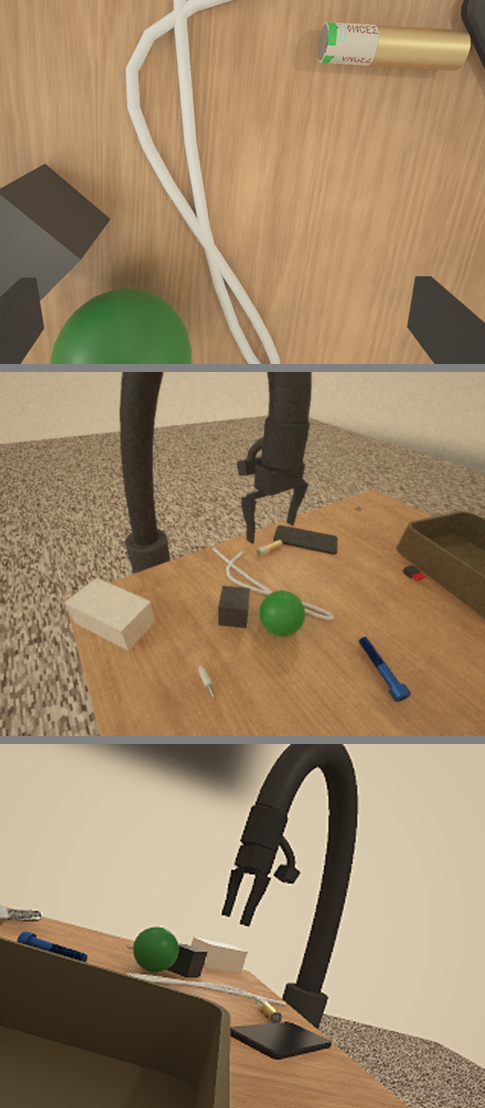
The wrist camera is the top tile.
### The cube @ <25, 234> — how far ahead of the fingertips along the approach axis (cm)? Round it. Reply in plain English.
Along where the gripper points, the separation between its tips and the cube @ <25, 234> is 8 centimeters.

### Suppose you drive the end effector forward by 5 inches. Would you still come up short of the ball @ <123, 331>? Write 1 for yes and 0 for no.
0

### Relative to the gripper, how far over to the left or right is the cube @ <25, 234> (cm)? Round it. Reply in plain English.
The lateral move that lines the hand up with the cube @ <25, 234> is 9 centimeters to the left.

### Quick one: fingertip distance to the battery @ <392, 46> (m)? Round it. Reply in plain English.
The battery @ <392, 46> is located 0.14 meters from the end effector's fingertips.

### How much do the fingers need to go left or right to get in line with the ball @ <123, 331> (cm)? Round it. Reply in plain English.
The left/right displacement of the ball @ <123, 331> relative to the tool tip is 5 centimeters to the left.

